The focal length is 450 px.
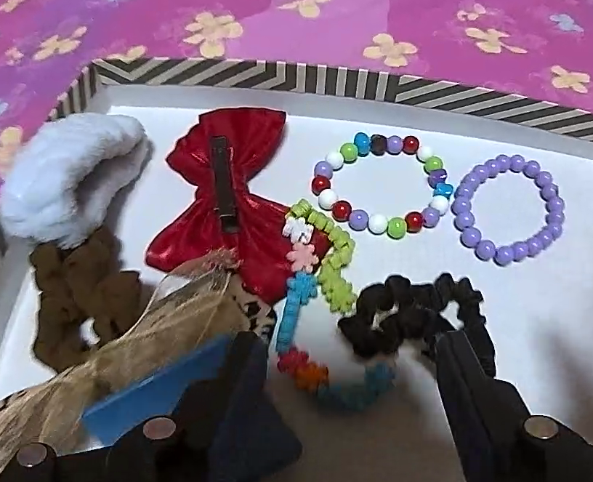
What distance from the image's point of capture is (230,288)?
0.158m

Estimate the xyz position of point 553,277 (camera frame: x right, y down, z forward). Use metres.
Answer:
(0.125, 0.019, 0.193)

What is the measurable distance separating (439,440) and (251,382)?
0.095m

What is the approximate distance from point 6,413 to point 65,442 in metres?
0.024

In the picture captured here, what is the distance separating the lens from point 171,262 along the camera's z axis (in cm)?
19.3

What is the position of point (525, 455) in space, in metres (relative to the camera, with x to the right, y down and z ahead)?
(0.041, 0.040, 0.068)

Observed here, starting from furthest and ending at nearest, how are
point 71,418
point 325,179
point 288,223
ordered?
point 325,179 → point 288,223 → point 71,418

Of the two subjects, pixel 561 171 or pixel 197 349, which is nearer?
pixel 197 349

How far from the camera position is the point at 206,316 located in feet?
0.494

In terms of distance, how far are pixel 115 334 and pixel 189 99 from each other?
0.497 feet

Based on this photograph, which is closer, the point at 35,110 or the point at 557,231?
the point at 557,231

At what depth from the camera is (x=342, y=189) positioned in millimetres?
224

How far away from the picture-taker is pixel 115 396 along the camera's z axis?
0.137m

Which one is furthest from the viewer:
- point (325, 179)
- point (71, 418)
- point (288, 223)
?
point (325, 179)

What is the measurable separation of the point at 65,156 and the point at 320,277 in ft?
0.398

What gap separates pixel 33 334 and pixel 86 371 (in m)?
0.063

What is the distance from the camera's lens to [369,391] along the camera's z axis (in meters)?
0.163

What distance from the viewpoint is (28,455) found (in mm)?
69

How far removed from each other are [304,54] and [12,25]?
317 millimetres

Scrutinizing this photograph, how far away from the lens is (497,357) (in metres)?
0.175

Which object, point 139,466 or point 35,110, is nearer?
point 139,466

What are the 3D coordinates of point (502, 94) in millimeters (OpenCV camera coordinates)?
(111, -80, 216)

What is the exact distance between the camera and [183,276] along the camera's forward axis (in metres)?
0.157
